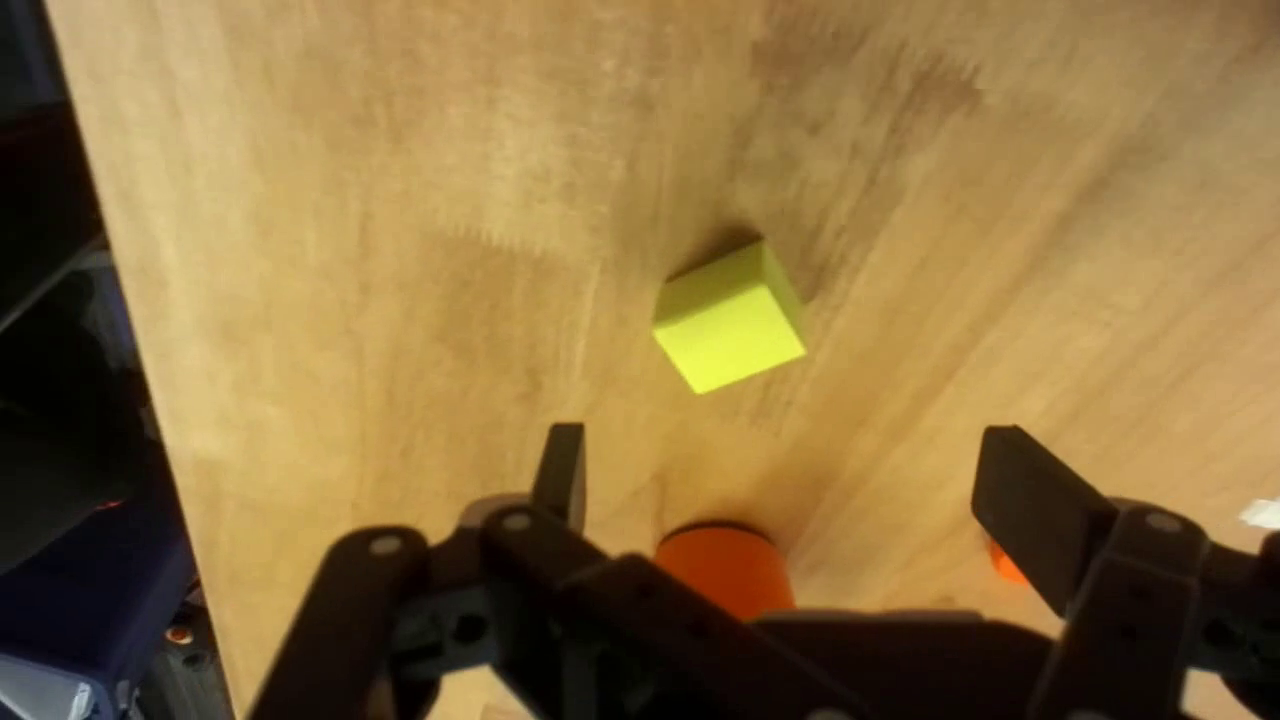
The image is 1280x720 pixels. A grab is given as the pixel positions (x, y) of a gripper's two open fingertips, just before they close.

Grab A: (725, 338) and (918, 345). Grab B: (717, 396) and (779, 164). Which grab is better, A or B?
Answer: B

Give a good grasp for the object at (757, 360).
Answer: [[627, 297], [824, 310]]

